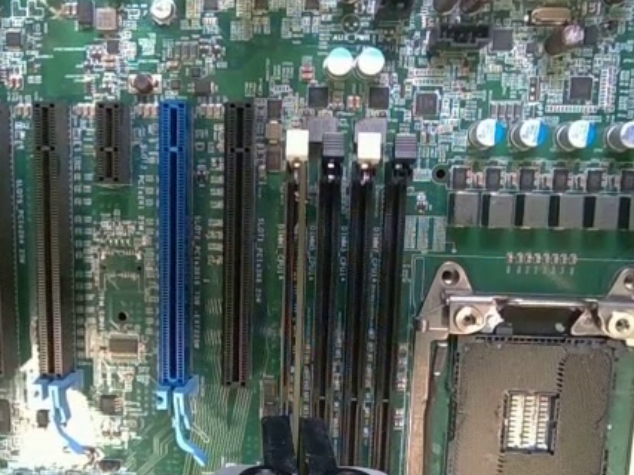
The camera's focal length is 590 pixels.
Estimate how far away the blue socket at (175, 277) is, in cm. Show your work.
Actual size ≈ 9.0 cm
Opposite edges: (175, 100), (175, 388)
Size in the image = 388 − 100 = 288 px
Distance = focal length × actual size ÷ size in the image = 590 × 9.0 ÷ 288 = 18.4 cm
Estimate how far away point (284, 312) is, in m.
0.19
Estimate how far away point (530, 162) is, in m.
0.18
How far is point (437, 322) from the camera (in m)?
0.19
